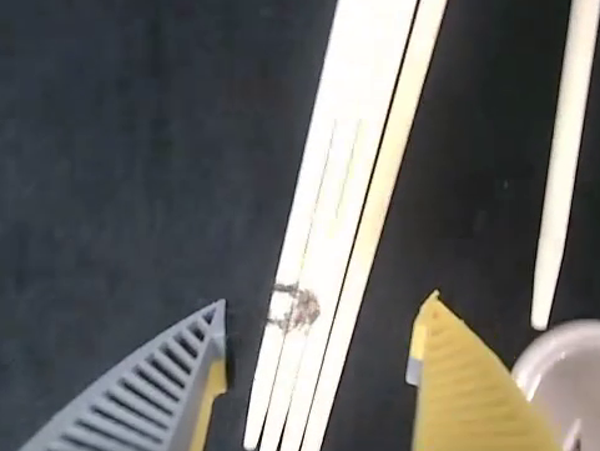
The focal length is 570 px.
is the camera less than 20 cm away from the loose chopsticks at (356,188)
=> Yes.
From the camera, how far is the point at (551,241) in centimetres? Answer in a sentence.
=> It's about 14.9 cm away.
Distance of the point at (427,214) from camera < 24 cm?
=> Yes.
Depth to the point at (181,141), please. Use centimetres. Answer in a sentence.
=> That's 13.8 cm.
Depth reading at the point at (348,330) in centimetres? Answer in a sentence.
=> It's roughly 15.5 cm from the lens.
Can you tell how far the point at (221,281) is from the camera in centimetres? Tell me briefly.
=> Approximately 14.9 cm.
